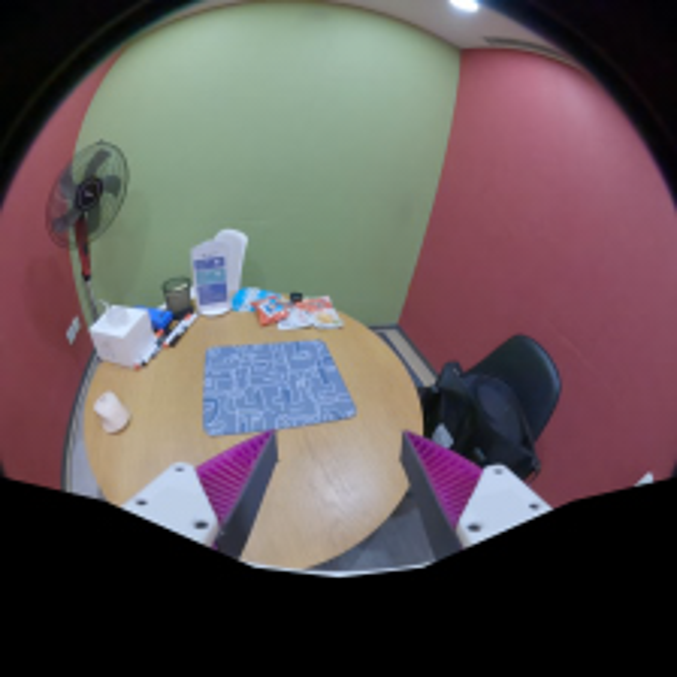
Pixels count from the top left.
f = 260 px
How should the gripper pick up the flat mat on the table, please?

Lift it gently by one edge or corner, since it lies flat and looks thin.

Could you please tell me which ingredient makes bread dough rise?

Yeast.

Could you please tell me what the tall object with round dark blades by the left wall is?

It is a standing fan.

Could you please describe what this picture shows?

A gripper with two purple-ribbed fingers faces a round wooden table holding a patterned mat and assorted small items, in a room with green and red walls.

Give me the range from the camera to the black office chair at pixel column 536, row 373.

It's roughly 70.3 centimetres from the lens.

Tell me how far into the scene pixel column 521, row 252 sits, measured from the camera.

Approximately 103.7 centimetres.

Which sits further from the lens, the blue patterned mat at pixel column 279, row 385 or the round wooden table at pixel column 318, row 469?

The blue patterned mat is the farther one.

